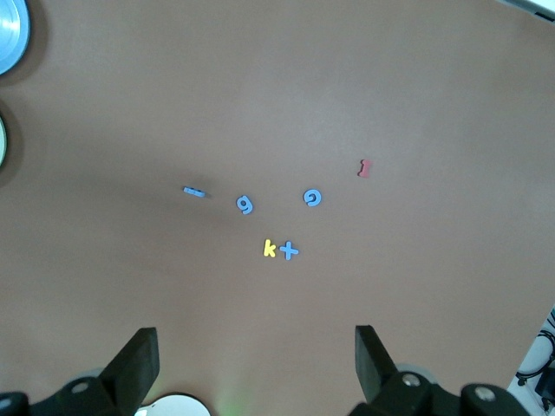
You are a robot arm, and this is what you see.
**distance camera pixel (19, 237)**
0.632 m.

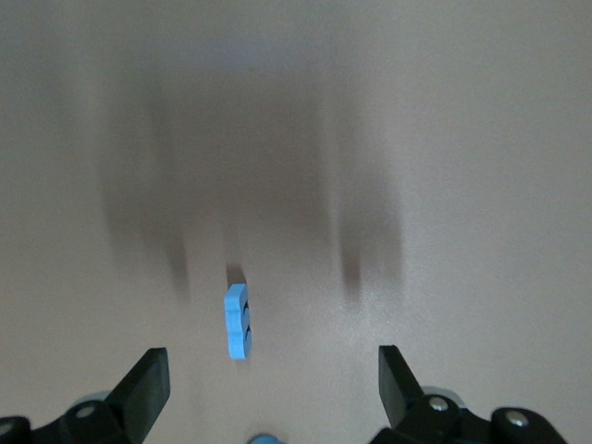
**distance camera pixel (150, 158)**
0.192 m.

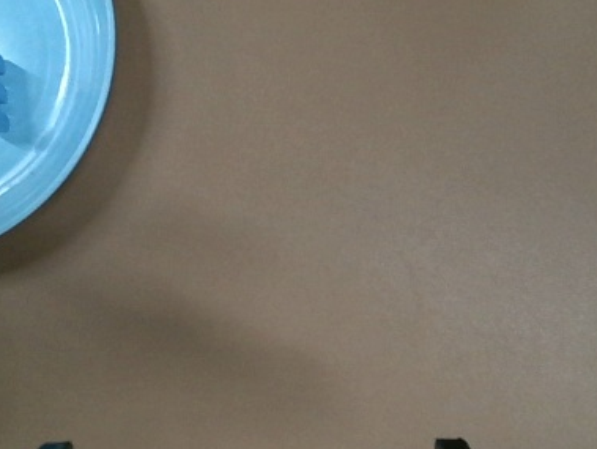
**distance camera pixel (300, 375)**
0.291 m.

